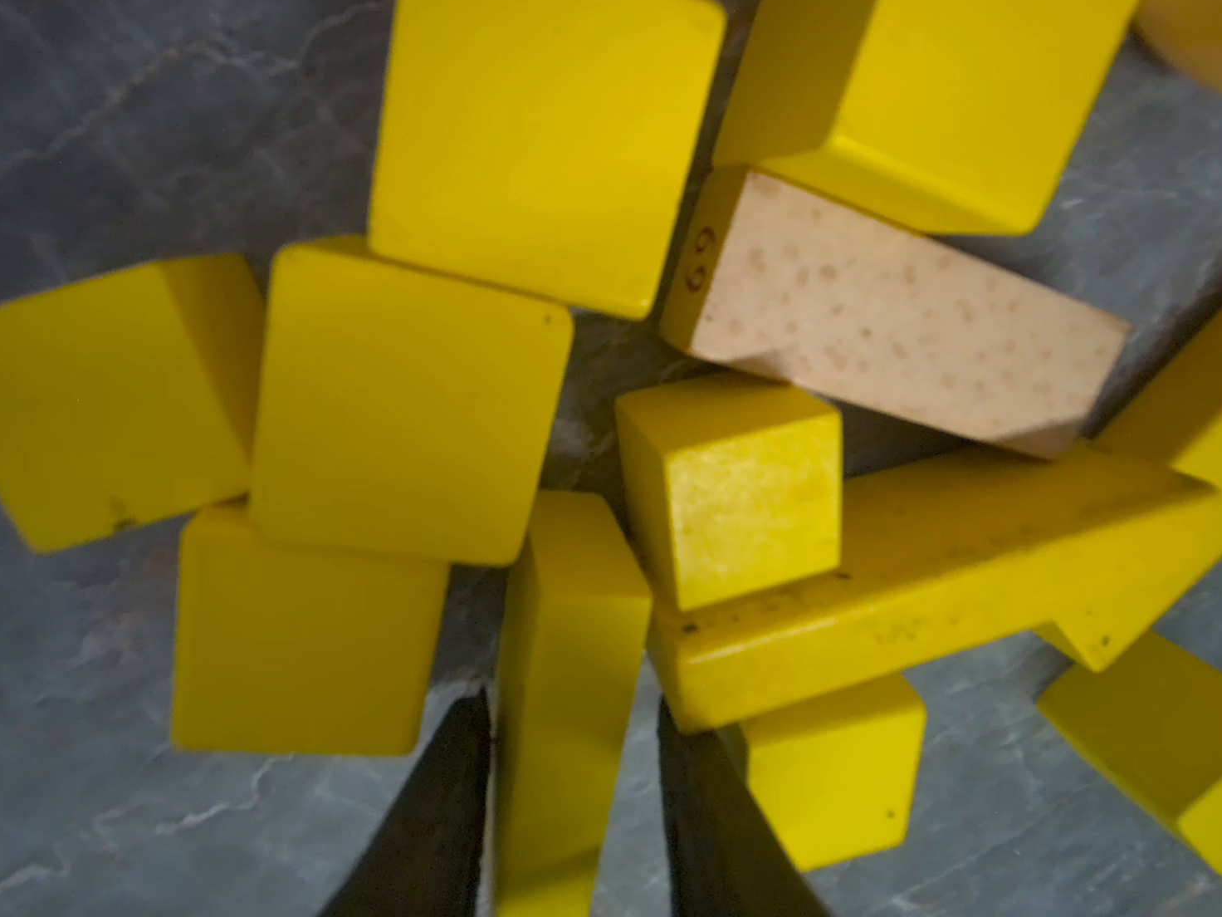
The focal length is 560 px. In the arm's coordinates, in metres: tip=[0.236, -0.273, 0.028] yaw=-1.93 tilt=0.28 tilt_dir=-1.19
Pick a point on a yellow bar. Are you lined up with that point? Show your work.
Yellow bar: pixel (983, 537)
Where the gripper would land: (562, 728)
Gap right in the picture ≈ 0.062 m
Gap up in the picture ≈ 0.034 m
Picture right, in the arm's axes = (cos(yaw), sin(yaw)) = (cos(-1.93), sin(-1.93)) = (-0.352, -0.936)
Picture up, in the arm's axes = (-sin(yaw), cos(yaw)) = (0.936, -0.352)
Move = gap right × picture right + gap up × picture up = 0.062 × (-0.352, -0.936) + 0.034 × (0.936, -0.352) = (0.010, -0.070) m
New position = tip + move = (0.236, -0.273) + (0.010, -0.070) = (0.246, -0.343) m
Length of the move = √(0.010² + (-0.070)²) = 0.071 m
Lined up (within 0.02 m)? 0.071 ≥ 0.02, so no
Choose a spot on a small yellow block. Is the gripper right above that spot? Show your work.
Small yellow block: pixel (729, 441)
Where the gripper would land: (562, 728)
Gap right in the picture ≈ 0.020 m
Gap up in the picture ≈ 0.051 m
Picture right, in the arm's axes = (cos(yaw), sin(yaw)) = (cos(-1.93), sin(-1.93)) = (-0.352, -0.936)
Picture up, in the arm's axes = (-sin(yaw), cos(yaw)) = (0.936, -0.352)
Move = gap right × picture right + gap up × picture up = 0.020 × (-0.352, -0.936) + 0.051 × (0.936, -0.352) = (0.041, -0.037) m
New position = tip + move = (0.236, -0.273) + (0.041, -0.037) = (0.277, -0.310) m
Length of the move = √(0.041² + (-0.037)²) = 0.055 m
Lined up (within 0.02 m)? 0.055 ≥ 0.02, so no
